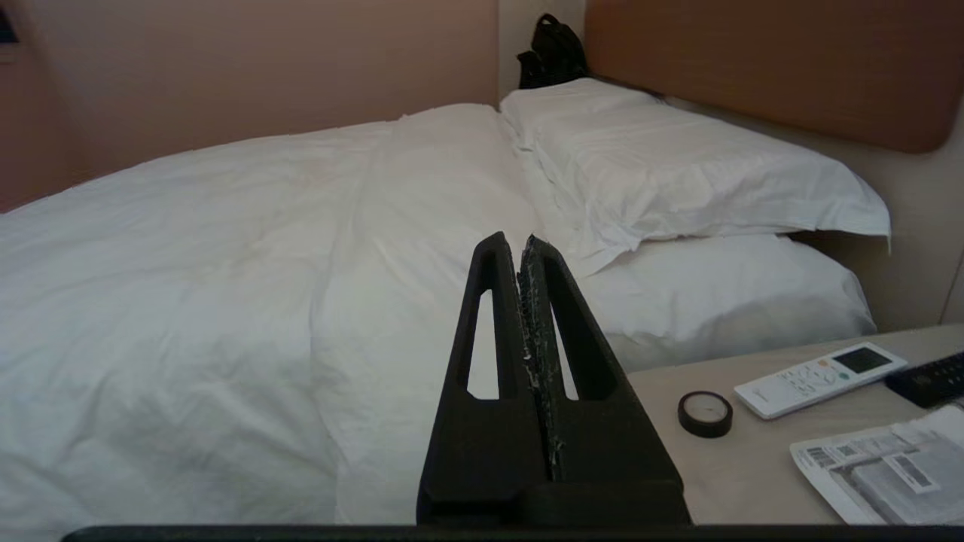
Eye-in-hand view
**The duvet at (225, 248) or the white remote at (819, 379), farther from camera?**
The duvet.

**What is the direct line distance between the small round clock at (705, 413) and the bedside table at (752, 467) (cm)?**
Approximately 7.0 cm.

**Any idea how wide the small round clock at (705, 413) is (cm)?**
Approximately 5.5 cm.

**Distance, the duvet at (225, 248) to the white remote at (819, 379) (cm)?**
Approximately 93.9 cm.

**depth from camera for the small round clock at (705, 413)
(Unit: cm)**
Approximately 53.3 cm.

